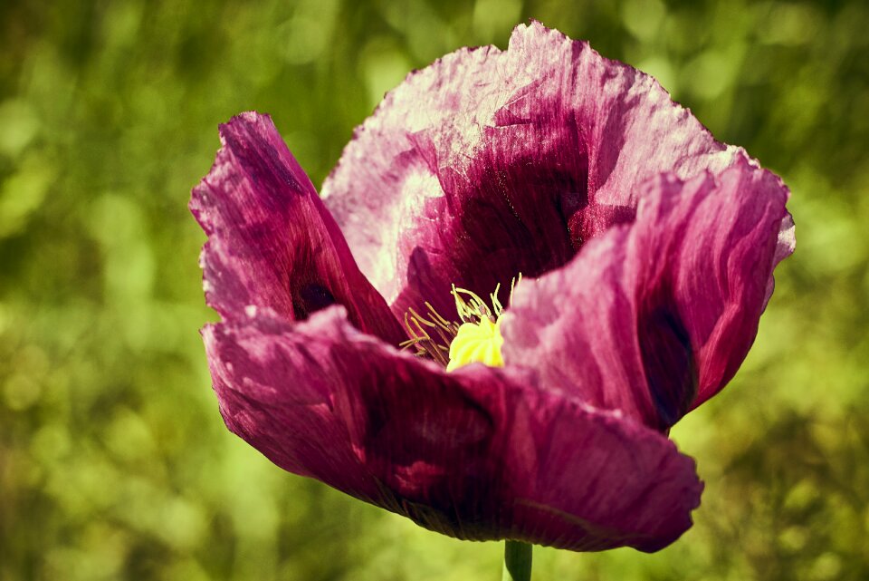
Of the yellow stigma disc at (477, 344) and the purple petal at (447, 438), is the latter farther from the camera?
A. No
B. Yes
=> A
depth from camera for point (587, 439)
A. 37.2 cm
B. 17.0 cm
C. 25.1 cm
D. 11.5 cm
=> C
What is the depth value of point (689, 288)?
A. 13.2 cm
B. 27.8 cm
=> B
Could you estimate how far point (733, 208) is from the camera?
A. 258.1 cm
B. 57.6 cm
C. 27.2 cm
D. 121.9 cm
=> C
Looking at this photo, what's the depth of point (476, 476)?
A. 55.6 cm
B. 26.5 cm
=> B
Work out how far the purple petal at (447, 438) is from the yellow stigma disc at (477, 344).
A. 5.4 cm
B. 3.5 cm
C. 2.3 cm
D. 1.5 cm
=> A
